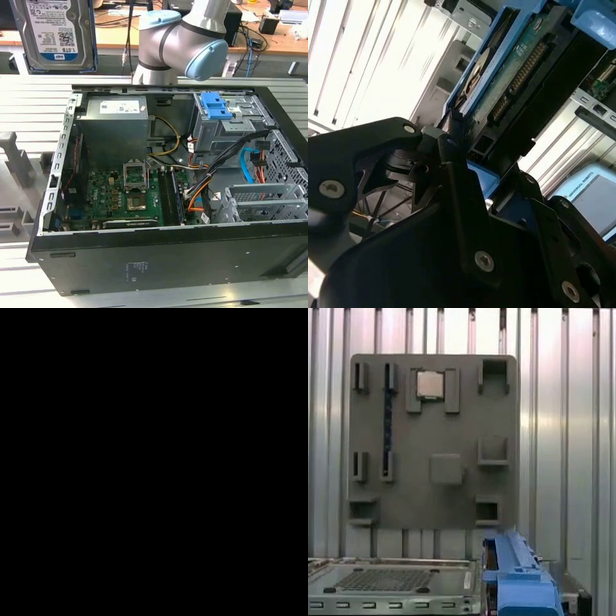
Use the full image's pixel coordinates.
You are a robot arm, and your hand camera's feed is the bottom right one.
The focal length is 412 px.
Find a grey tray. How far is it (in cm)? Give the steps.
Pixel: (421, 507)
Edge pixels: (432, 355), (432, 530)
Apparent size = 530 − 355 = 175 px
Physical size ≈ 21.9 cm
Distance = focal length × physical size / apparent size = 412 × 21.9 / 175 = 51.6 cm
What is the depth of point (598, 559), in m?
0.520
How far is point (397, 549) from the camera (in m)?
0.516
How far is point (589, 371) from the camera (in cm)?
52.6
